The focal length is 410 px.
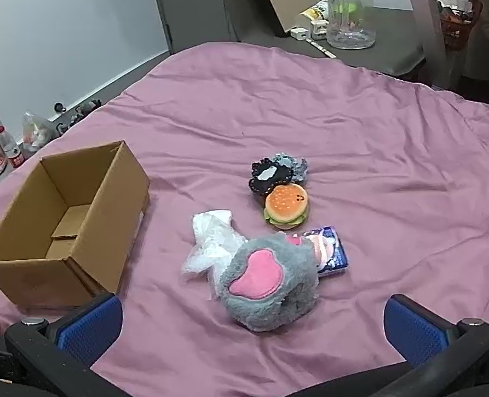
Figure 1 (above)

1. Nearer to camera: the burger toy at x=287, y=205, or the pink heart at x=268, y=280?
the pink heart
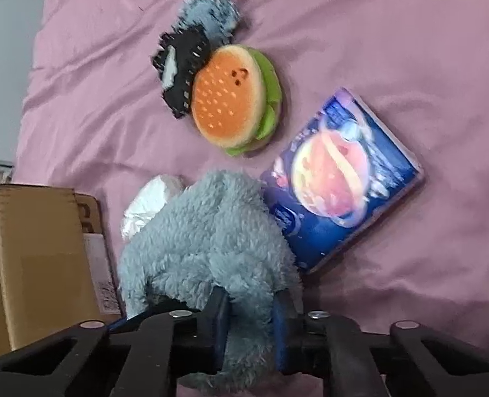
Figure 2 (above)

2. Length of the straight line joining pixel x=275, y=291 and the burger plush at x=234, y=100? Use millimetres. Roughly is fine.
105 millimetres
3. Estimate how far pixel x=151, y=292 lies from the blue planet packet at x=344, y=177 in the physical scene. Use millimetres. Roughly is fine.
89 millimetres
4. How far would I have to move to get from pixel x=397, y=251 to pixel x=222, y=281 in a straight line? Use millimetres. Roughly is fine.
78 millimetres
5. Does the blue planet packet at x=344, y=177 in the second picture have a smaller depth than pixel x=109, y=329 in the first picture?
nope
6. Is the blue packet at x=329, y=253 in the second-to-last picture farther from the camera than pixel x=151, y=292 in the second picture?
yep
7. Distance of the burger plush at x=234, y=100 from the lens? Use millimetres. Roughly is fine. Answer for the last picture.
198 millimetres
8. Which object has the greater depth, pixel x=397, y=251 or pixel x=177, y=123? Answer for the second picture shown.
pixel x=177, y=123
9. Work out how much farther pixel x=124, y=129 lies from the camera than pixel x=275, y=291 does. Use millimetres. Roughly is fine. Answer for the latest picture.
190 millimetres
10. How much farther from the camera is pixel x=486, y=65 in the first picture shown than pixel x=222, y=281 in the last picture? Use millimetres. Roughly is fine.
808 millimetres
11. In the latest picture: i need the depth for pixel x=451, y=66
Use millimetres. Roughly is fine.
155 millimetres
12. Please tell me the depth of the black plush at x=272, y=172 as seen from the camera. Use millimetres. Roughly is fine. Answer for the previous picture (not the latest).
499 millimetres
